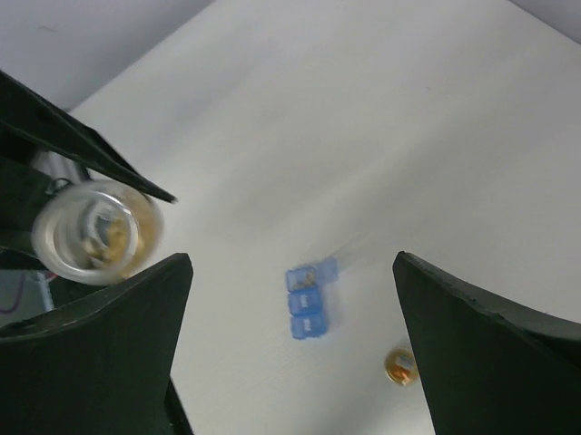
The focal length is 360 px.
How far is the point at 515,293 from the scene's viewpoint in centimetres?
38.9

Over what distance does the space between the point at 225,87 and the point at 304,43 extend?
155mm

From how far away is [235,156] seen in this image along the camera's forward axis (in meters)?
0.56

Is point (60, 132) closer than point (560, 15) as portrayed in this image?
Yes

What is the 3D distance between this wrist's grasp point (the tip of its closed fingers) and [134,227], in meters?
0.07

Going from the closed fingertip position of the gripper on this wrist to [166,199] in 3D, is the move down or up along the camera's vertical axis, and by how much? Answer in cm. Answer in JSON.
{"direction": "up", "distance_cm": 2.5}

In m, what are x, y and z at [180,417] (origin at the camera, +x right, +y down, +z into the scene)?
(-0.145, 0.264, 0.451)

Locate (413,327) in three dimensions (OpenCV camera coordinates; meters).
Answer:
(0.044, 0.041, 0.127)

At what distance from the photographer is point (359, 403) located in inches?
15.63

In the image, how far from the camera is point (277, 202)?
20.26 inches

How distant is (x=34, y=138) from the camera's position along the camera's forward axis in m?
0.17

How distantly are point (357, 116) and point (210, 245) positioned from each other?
289 millimetres

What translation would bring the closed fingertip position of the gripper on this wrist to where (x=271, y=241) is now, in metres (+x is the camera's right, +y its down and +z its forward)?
(-0.027, 0.022, 0.347)

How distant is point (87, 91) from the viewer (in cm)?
74.9

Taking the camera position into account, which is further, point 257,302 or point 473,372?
point 257,302

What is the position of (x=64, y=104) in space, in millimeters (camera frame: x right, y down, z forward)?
(-483, -231, 750)

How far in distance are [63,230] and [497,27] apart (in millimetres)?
597

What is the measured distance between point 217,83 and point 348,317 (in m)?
0.46

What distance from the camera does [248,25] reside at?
0.66m

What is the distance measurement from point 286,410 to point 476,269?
27.9 centimetres

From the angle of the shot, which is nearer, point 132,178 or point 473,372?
point 473,372

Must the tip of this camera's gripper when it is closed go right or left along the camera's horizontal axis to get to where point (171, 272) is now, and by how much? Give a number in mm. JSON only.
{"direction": "left", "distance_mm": 42}

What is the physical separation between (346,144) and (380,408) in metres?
0.34

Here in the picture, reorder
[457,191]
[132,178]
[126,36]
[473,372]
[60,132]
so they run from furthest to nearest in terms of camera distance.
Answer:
[126,36]
[457,191]
[132,178]
[60,132]
[473,372]

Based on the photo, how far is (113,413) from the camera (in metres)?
0.09

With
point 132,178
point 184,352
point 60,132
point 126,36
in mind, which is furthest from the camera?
point 126,36

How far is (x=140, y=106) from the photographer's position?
66.9 centimetres
